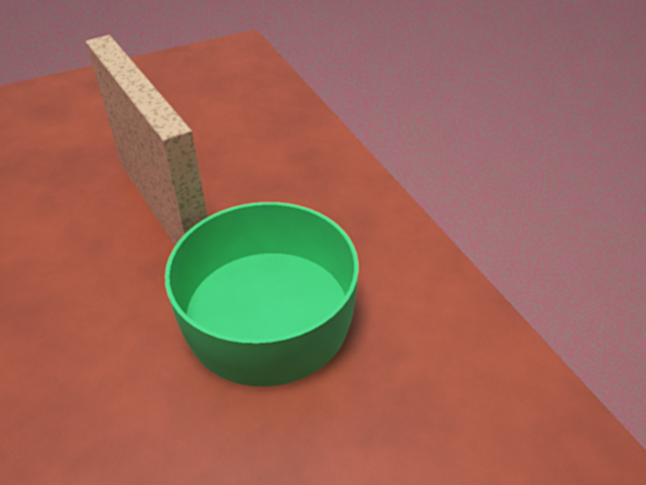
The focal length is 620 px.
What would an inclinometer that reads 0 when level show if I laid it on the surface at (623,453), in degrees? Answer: 0
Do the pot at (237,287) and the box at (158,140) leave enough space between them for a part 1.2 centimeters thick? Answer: No.
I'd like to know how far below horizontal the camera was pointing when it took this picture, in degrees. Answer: 44
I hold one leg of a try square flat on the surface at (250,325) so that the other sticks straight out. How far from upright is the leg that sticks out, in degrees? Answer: 0
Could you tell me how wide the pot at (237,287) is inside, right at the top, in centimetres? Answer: 11.7
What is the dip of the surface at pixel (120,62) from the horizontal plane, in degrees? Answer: 0
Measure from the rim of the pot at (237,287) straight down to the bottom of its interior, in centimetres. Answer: 4.6
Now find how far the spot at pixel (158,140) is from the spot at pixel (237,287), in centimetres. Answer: 11.7
